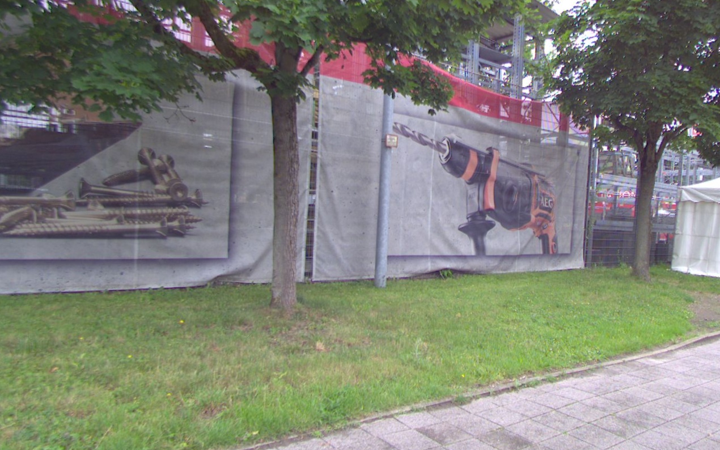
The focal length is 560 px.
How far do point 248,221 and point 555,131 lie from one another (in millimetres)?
7773

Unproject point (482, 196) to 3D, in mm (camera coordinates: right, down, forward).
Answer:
(2621, -575, 11752)

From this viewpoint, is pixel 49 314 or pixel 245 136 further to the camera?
pixel 245 136

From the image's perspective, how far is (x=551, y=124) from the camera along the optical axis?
1286 cm

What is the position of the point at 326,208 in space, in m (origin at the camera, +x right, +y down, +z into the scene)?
(-0.53, -0.27, 9.64)

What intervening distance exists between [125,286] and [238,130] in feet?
8.73

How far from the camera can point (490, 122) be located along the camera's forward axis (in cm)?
1168

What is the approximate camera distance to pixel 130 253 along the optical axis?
7971 mm

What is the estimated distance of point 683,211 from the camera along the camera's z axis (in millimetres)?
14664

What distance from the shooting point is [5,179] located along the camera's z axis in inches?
283

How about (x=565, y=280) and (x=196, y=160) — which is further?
(x=565, y=280)

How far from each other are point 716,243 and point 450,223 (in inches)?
313

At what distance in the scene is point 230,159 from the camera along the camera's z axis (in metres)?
8.69

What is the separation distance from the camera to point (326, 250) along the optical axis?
966 centimetres

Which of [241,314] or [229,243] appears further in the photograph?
[229,243]

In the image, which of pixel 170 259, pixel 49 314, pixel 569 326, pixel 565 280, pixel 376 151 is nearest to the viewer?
pixel 49 314

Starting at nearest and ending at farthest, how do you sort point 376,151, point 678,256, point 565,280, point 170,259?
point 170,259 → point 376,151 → point 565,280 → point 678,256

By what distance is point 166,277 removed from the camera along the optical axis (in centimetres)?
824

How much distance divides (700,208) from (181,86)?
14.0m

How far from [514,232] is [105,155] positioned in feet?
27.0

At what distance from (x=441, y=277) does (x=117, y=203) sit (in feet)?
19.2

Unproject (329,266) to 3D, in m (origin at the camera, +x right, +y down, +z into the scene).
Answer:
(-0.50, 0.69, 9.71)

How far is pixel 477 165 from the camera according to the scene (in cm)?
1160
